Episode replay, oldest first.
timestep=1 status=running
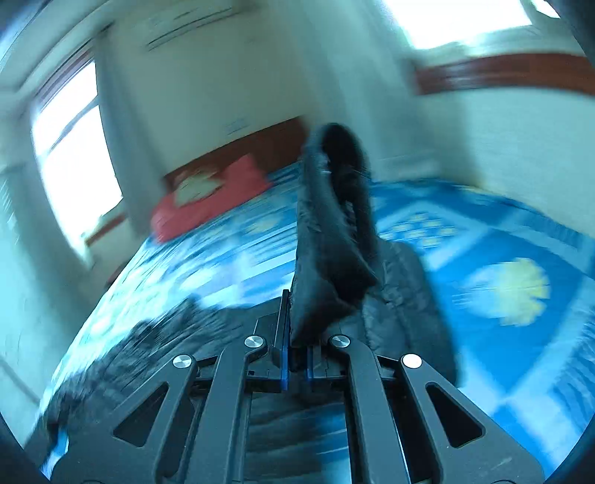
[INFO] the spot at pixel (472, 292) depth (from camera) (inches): 9.4
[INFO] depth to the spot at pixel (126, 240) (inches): 62.4
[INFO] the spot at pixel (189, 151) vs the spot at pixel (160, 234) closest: spot at pixel (160, 234)
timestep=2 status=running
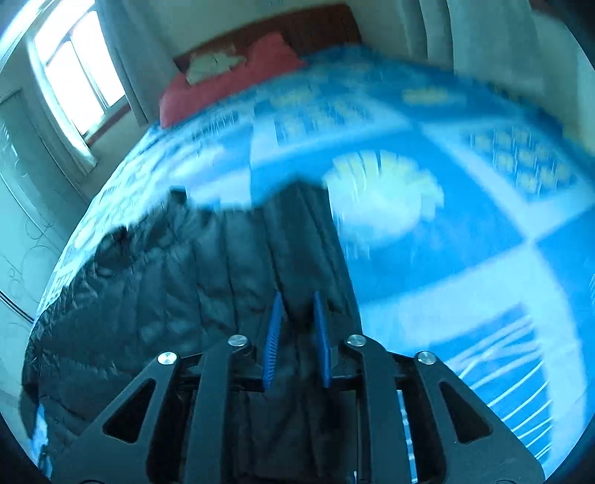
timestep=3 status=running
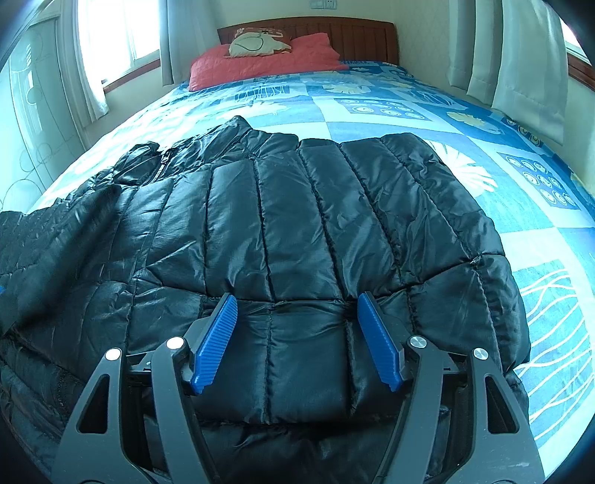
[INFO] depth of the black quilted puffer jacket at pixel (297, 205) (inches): 5.8
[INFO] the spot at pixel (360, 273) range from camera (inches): 4.5
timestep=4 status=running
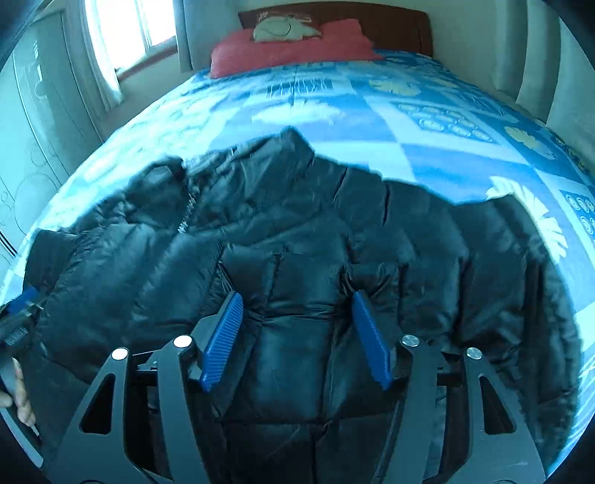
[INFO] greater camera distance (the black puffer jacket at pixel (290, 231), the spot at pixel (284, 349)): black puffer jacket at pixel (290, 231)
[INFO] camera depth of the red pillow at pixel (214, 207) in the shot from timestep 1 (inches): 48.3
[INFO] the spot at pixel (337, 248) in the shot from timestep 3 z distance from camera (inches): 4.9
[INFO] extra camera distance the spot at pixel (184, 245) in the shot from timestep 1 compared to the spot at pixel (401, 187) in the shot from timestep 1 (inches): 13.5
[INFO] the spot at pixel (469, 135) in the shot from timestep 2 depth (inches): 9.3
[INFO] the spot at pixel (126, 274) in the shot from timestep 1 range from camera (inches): 36.6
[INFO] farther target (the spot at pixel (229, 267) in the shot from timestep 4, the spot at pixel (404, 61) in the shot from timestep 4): spot at pixel (404, 61) in the shot from timestep 4
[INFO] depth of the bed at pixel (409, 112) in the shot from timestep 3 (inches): 14.5
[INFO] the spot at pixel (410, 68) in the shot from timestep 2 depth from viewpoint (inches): 19.9
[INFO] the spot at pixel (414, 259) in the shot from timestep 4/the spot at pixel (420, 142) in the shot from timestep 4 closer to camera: spot at pixel (414, 259) in the shot from timestep 4
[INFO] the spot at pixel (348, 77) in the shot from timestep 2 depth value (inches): 21.8
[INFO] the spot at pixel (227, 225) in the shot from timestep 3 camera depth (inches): 5.6
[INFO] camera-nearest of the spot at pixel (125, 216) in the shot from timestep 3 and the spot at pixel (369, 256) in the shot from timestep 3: spot at pixel (369, 256) in the shot from timestep 3
